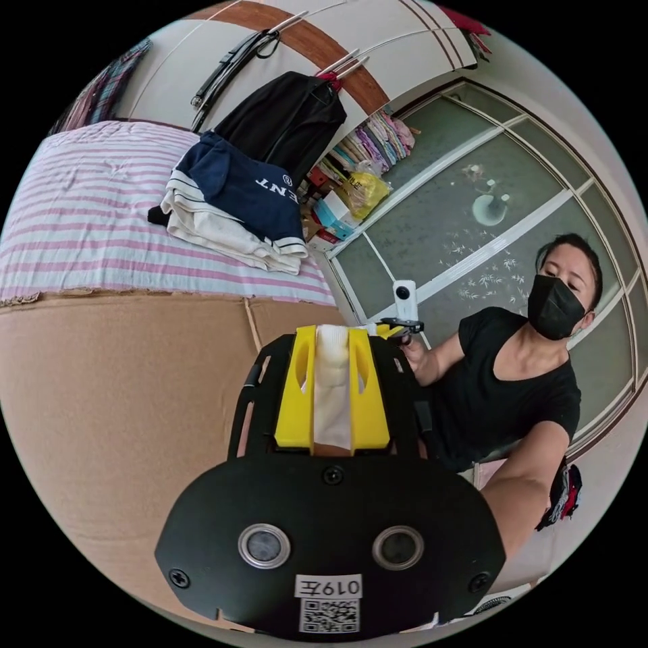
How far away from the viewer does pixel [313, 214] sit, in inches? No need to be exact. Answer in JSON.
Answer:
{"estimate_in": 82}
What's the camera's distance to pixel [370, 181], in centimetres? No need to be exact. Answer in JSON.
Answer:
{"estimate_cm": 166}
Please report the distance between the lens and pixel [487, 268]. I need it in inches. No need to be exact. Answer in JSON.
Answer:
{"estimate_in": 55}
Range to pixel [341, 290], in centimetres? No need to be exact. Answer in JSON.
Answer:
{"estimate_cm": 255}
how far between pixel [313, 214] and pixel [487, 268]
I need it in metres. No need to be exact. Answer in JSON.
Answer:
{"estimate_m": 2.02}
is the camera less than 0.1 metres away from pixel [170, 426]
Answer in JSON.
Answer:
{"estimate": false}
